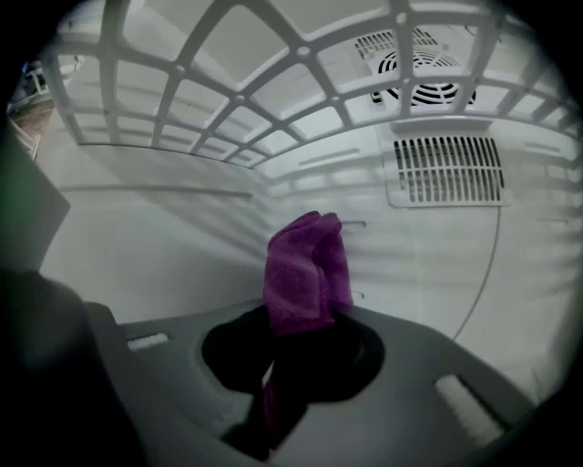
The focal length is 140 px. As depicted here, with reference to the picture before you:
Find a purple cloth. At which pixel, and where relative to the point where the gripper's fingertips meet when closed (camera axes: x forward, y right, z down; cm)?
(305,269), offset (-2.4, 1.4, -2.9)

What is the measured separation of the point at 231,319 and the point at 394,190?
0.13 metres

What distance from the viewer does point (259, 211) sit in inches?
5.57

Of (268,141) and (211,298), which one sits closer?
(211,298)

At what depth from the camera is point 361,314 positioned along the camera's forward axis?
71 millimetres

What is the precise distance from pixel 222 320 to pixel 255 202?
0.11m

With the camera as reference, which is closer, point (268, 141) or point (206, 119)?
point (206, 119)

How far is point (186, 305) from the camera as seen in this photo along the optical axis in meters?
0.08

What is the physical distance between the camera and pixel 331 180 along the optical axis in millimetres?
110

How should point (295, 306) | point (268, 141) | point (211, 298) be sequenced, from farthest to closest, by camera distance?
point (268, 141) > point (211, 298) > point (295, 306)

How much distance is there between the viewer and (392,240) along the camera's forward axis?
8.9 centimetres

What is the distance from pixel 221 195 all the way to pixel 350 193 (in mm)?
107

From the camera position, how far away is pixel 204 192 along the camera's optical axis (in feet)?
0.32

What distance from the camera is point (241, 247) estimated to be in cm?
12.5

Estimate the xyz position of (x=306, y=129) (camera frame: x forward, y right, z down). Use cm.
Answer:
(11.5, 1.2, -9.7)

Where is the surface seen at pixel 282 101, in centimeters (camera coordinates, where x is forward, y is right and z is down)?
(12.2, -1.3, -14.5)

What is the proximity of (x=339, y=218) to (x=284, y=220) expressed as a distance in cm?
5.6

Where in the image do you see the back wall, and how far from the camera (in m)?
(181,245), 0.083 m

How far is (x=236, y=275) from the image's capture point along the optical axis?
4.70 inches
